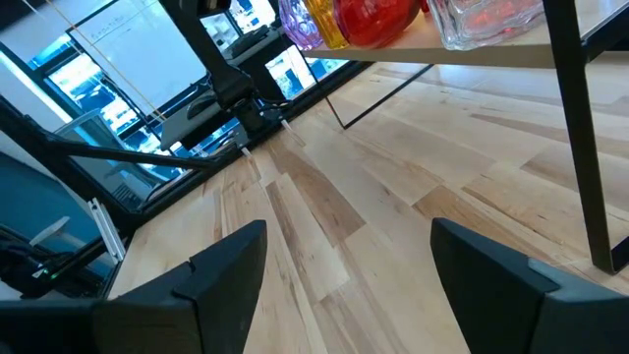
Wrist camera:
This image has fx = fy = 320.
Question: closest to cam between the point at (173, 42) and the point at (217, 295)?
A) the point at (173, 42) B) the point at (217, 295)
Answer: B

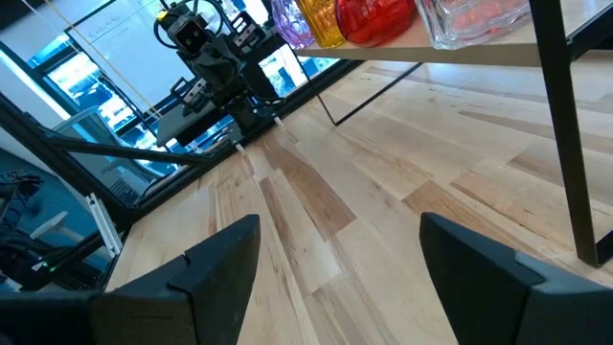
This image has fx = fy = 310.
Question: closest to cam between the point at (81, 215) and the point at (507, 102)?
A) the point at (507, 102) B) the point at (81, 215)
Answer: A

